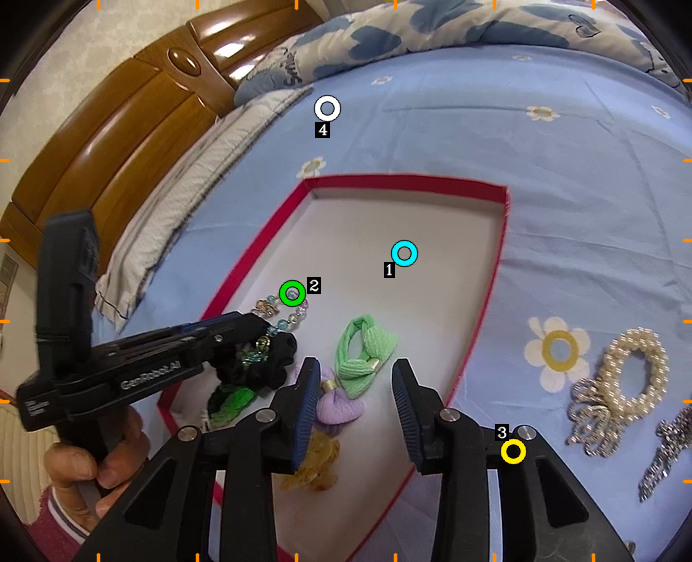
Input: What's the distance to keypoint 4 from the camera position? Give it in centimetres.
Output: 44 cm
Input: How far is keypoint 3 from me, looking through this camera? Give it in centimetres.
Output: 6 cm
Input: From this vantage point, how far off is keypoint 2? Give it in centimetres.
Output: 22 cm
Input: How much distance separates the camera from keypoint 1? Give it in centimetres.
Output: 20 cm
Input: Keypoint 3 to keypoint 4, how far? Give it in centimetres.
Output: 58 cm
